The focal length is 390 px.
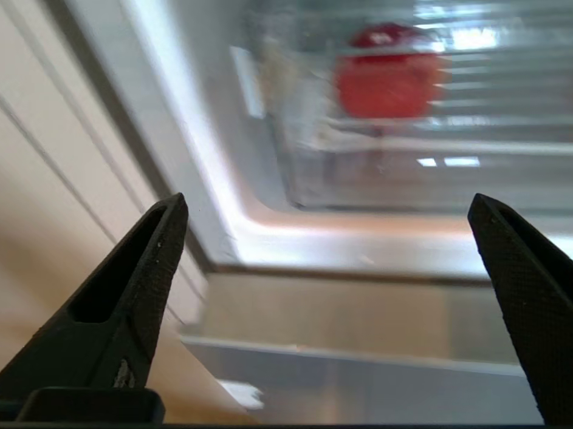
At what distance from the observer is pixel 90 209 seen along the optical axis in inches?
12.67

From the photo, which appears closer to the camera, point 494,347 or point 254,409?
point 494,347

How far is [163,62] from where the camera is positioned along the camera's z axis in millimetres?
191

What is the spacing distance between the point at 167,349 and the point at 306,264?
1.162 feet

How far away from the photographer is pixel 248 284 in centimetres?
32.2

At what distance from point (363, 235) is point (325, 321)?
71mm

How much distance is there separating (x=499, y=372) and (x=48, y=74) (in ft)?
1.08

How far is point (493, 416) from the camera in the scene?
321mm

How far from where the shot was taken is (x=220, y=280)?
0.33 metres

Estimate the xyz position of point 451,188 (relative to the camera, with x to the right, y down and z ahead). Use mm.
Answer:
(112, -18, 265)

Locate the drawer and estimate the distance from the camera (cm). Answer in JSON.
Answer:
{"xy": [454, 179], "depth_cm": 26.4}

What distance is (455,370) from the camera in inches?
10.32

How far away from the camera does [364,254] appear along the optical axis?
29.4cm

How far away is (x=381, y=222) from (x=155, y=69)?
17.4cm

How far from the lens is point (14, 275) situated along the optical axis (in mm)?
458

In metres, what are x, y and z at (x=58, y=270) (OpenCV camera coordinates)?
(-0.246, 0.060, 0.430)

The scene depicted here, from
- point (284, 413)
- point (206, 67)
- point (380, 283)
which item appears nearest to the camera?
point (206, 67)

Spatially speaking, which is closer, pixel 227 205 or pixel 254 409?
pixel 227 205
